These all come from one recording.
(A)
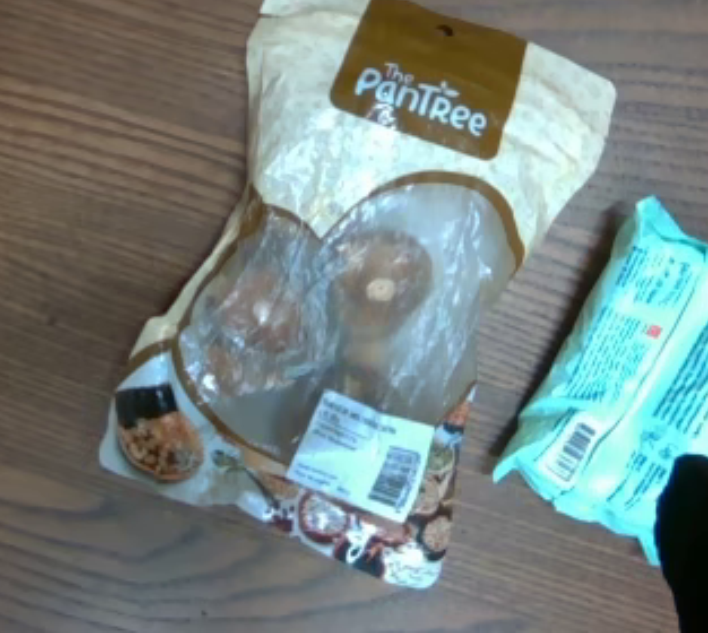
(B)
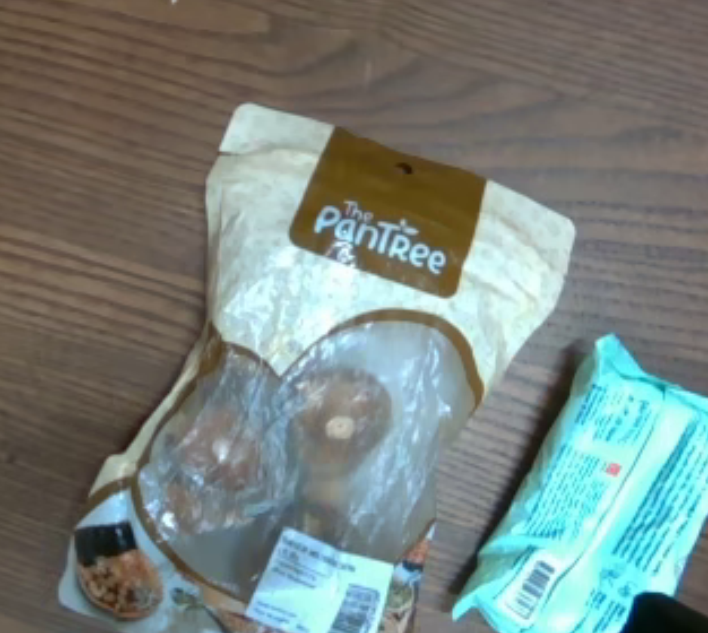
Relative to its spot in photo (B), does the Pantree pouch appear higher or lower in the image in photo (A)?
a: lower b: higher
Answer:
b: higher
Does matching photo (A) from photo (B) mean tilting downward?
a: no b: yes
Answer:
b: yes
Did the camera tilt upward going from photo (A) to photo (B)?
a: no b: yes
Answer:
b: yes
